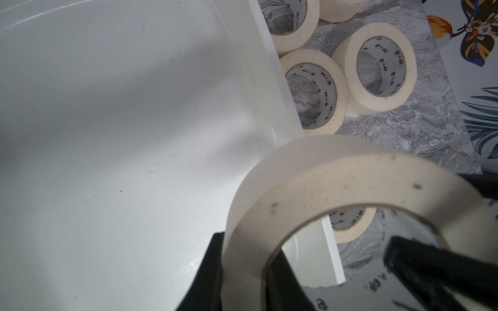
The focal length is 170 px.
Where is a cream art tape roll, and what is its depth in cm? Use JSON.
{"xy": [377, 39], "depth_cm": 24.3}
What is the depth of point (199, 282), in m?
0.063
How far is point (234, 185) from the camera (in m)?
0.238
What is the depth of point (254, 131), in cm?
24.2
